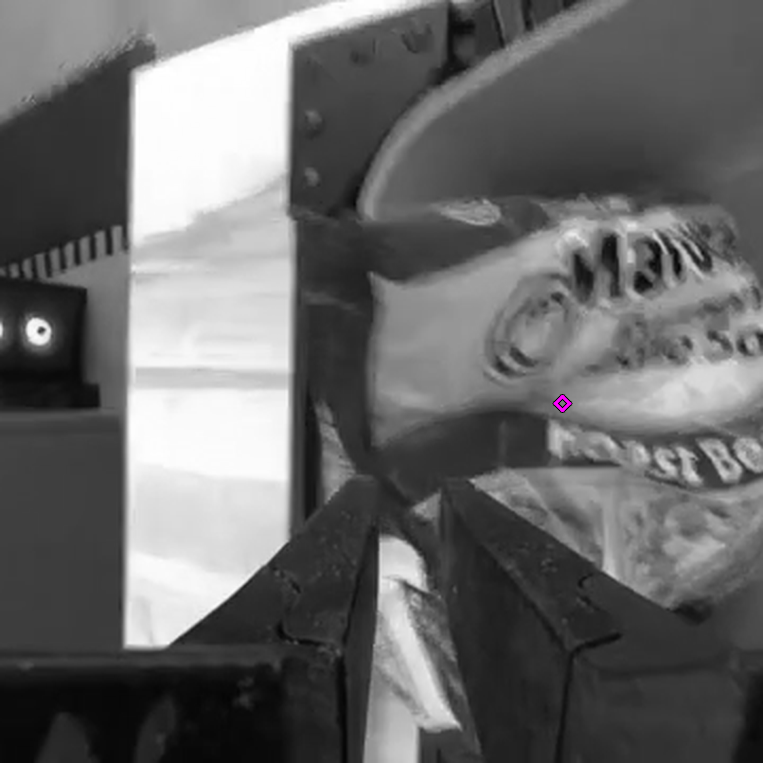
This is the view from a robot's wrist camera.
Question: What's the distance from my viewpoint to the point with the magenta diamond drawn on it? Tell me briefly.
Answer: Close to 129 millimeters.

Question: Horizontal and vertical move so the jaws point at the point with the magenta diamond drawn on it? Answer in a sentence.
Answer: Move 31 millimeters to the right and 9 millimeters up.

